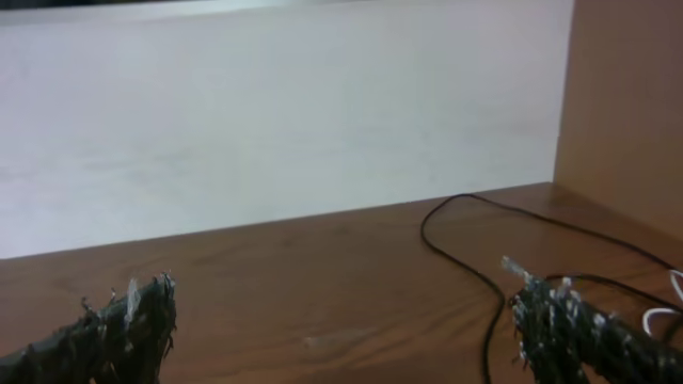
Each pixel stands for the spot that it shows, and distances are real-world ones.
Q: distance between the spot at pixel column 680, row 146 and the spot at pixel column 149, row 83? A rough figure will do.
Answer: Best guess: 77 cm.
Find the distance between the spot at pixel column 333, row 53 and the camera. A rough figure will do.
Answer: The camera is 56 cm from the spot at pixel column 333, row 53.
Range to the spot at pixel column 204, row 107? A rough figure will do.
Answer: The spot at pixel column 204, row 107 sits about 56 cm away.
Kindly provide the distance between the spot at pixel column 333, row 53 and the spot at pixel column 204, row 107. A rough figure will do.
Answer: Somewhere around 23 cm.
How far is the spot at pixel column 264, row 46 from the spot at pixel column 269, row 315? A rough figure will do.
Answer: They're about 40 cm apart.
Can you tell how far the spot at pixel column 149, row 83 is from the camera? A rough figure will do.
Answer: About 53 cm.
